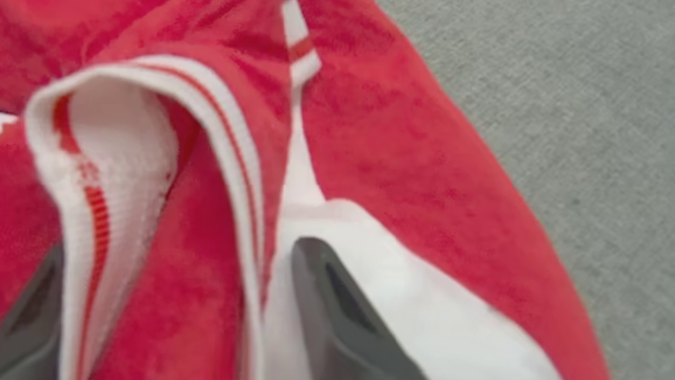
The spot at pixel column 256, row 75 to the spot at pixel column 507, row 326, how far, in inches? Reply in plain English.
The distance from the spot at pixel column 256, row 75 to the spot at pixel column 507, row 326 is 2.6 in.
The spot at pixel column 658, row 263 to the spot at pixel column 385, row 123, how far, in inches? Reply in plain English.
The distance from the spot at pixel column 658, row 263 to the spot at pixel column 385, row 123 is 3.2 in.
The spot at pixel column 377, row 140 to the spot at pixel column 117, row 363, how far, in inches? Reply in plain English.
The distance from the spot at pixel column 377, row 140 to the spot at pixel column 117, row 363 is 2.9 in.
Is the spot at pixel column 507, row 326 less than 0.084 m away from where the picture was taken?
no
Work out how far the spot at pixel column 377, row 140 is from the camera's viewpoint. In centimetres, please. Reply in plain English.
The spot at pixel column 377, row 140 appears at a camera distance of 13.3 cm.
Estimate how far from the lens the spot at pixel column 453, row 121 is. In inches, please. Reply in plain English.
The spot at pixel column 453, row 121 appears at a camera distance of 5.3 in.
